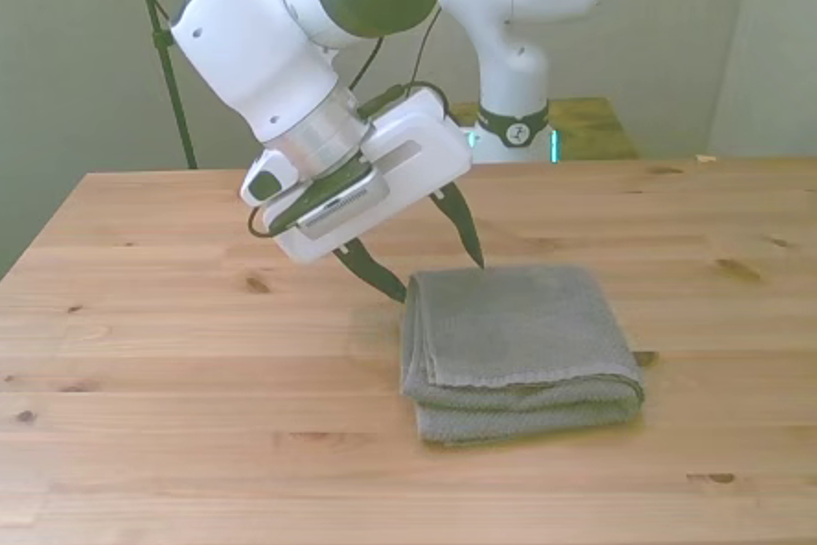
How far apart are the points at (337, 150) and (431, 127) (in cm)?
8.0
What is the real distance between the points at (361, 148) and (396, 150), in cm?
3.0
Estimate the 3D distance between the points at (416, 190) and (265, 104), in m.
0.150
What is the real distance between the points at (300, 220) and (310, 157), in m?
0.087
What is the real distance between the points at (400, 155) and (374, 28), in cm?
11.8
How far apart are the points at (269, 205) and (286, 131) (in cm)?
8.8
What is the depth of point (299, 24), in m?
0.595
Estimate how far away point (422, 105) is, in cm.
60.4
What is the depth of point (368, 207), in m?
0.648
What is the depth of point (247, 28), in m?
0.547
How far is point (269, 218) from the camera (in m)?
0.657
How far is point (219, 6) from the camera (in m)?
0.539
